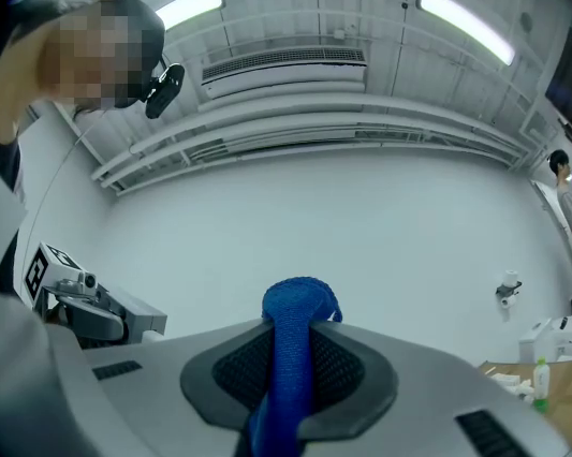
[request] Estimate the real-world distance between the cloth at x=292, y=348 and pixel x=367, y=136.
[reply] ~1898 millimetres
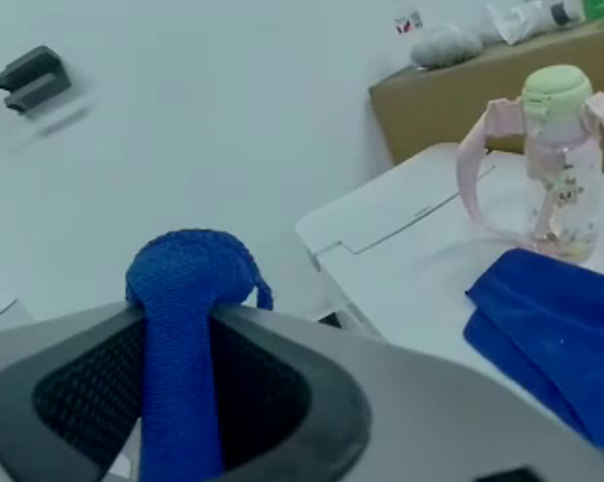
[request] Estimate the real-world distance between the cloth at x=182, y=353 and pixel x=201, y=45.
[reply] ~735 millimetres
